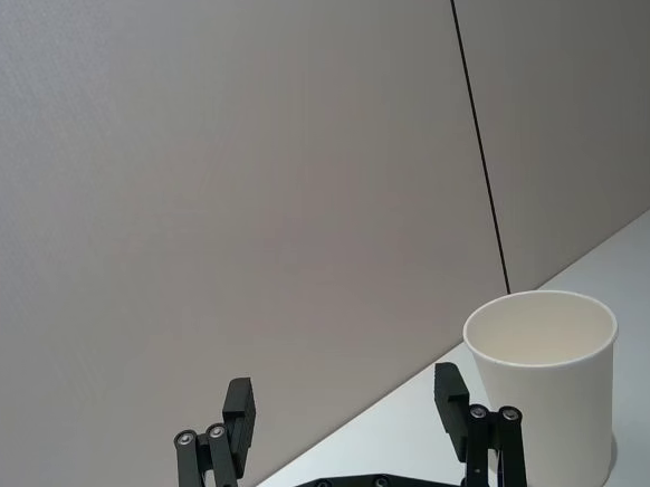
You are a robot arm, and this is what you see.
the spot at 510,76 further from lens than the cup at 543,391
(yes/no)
Yes

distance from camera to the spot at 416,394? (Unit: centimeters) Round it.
About 43 centimeters

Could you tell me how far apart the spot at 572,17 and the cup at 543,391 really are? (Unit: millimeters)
About 473 millimeters

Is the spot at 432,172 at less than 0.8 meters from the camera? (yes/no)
Yes

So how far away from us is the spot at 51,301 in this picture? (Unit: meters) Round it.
About 0.29 meters

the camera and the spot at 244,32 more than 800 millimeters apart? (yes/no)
No

